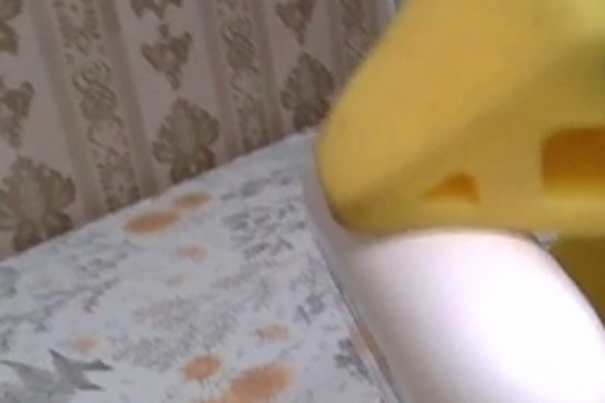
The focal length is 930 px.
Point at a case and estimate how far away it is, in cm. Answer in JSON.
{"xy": [489, 397], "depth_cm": 8.6}
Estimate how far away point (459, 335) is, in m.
0.089
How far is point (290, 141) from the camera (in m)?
0.797
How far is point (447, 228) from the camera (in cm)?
9.6
